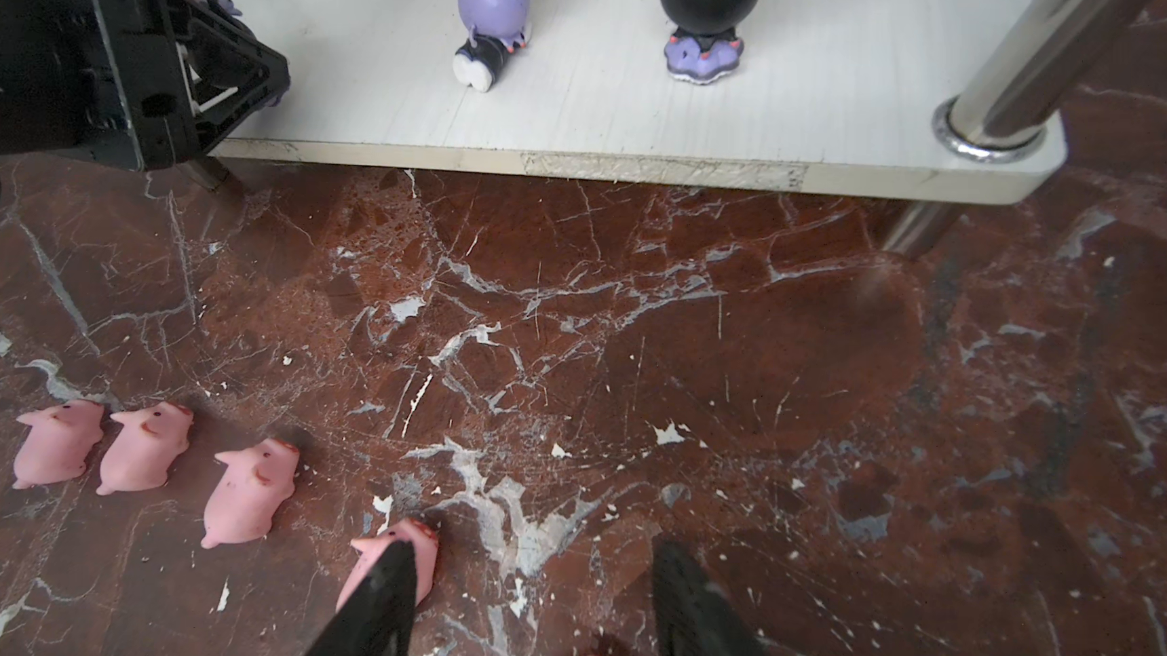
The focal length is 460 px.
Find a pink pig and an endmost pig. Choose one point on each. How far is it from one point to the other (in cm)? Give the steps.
Pink pig: at (253, 488), depth ≈ 21.6 cm
Endmost pig: at (63, 437), depth ≈ 26.2 cm
Offset in the image plane ≈ 13.7 cm
Depth offset = 26.2 - 21.6 = 4.6 cm
Total distance = √(offset in the image plane² + depth offset²) = √(13.7² + 4.6²) = 14.5 cm
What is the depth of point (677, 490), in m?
0.195
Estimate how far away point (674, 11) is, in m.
0.177
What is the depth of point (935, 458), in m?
0.178
